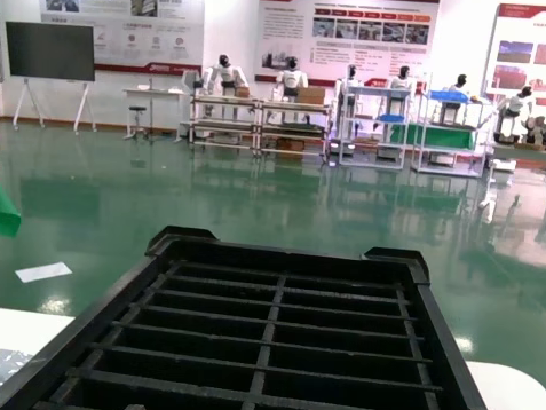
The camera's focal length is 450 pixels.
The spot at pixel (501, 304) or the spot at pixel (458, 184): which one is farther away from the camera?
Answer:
The spot at pixel (458, 184)
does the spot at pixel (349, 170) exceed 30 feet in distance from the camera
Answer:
No
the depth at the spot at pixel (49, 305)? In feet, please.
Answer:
6.9 feet
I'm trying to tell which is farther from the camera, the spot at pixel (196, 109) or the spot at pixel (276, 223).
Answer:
The spot at pixel (196, 109)
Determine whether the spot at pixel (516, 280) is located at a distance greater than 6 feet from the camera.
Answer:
Yes
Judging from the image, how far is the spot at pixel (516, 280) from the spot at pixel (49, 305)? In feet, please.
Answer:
9.4 feet
